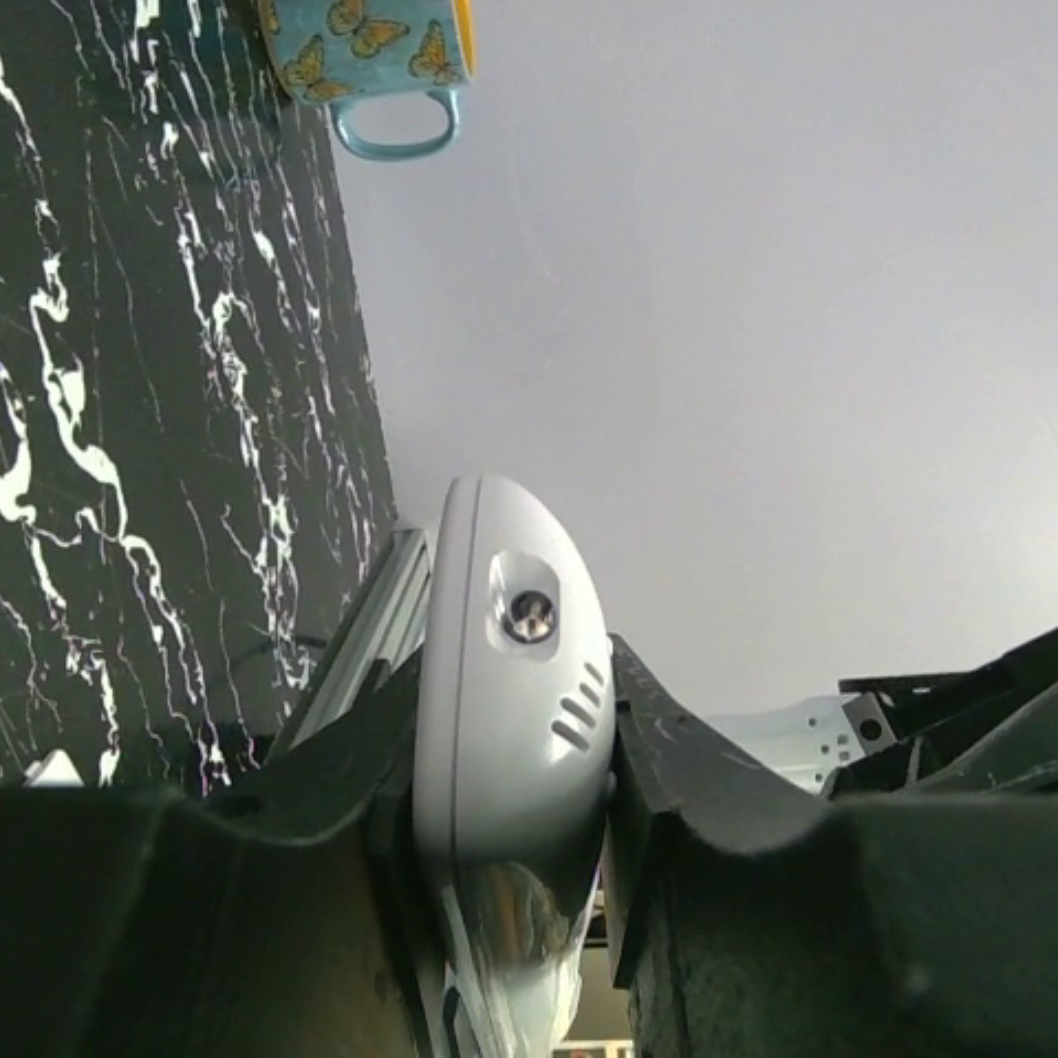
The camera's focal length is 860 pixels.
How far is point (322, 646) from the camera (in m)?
0.52
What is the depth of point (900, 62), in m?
0.65
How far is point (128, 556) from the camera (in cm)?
31.8
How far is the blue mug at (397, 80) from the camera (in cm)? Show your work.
Actual span ≈ 11.3 cm
Endpoints: (281, 80), (468, 80)
Span in the image = 468 − 281 = 187 px
Depth = focal length × actual span ÷ span in the image = 860 × 11.3 ÷ 187 = 52.0 cm
